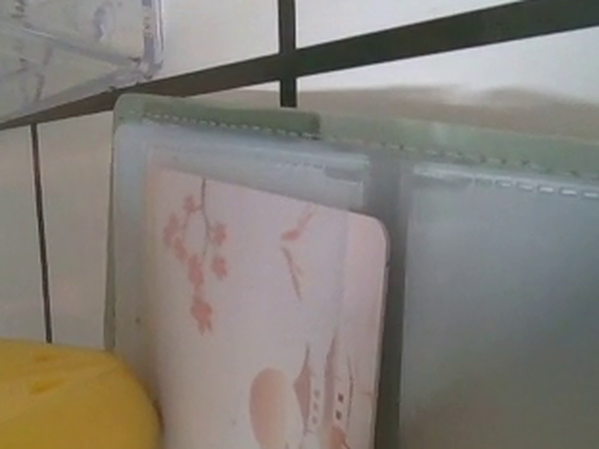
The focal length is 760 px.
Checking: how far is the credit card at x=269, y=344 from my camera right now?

4.1 in

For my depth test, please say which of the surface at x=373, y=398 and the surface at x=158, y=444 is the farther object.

The surface at x=158, y=444

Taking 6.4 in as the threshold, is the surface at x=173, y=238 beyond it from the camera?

No

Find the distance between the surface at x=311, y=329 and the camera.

3.8 in

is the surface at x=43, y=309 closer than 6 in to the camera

No

